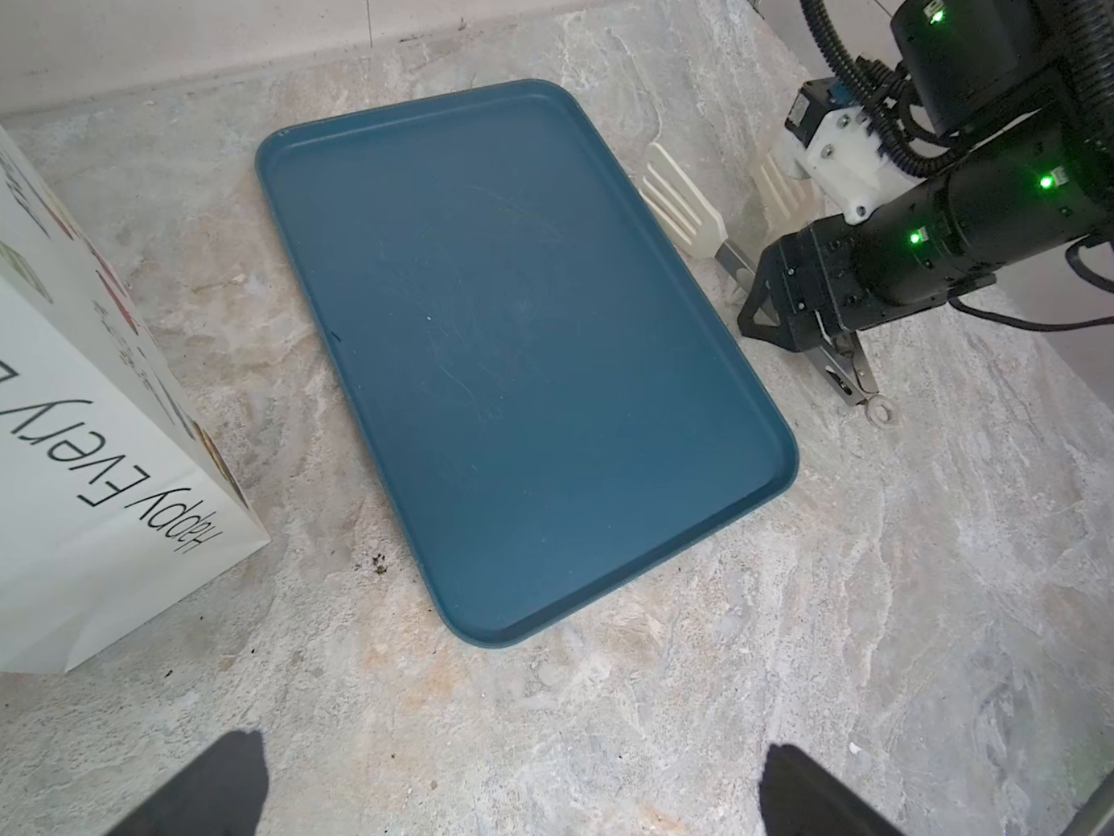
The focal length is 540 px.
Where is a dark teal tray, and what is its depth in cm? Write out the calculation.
Position in the image: (576, 430)
Edges: (387, 107), (642, 571)
Size in pixels = √((642 − 387)² + (571 − 107)²) = 529 px
True size ≈ 38.3 cm
Distance = focal length × true size / size in pixels = 540 × 38.3 / 529 = 39.1 cm
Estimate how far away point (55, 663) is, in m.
0.26
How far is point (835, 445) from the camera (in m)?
0.40
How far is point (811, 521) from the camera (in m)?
0.37
